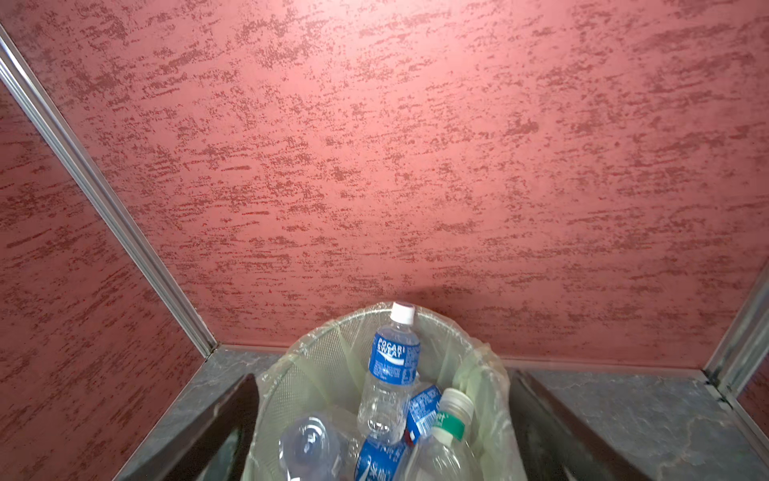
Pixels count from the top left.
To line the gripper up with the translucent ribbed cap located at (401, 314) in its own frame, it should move 3.2 cm to the right and 16.0 cm down.
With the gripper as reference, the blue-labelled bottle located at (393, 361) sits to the right.
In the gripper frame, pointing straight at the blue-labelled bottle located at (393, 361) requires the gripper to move down.
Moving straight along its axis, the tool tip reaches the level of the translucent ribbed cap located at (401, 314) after 20.9 cm.
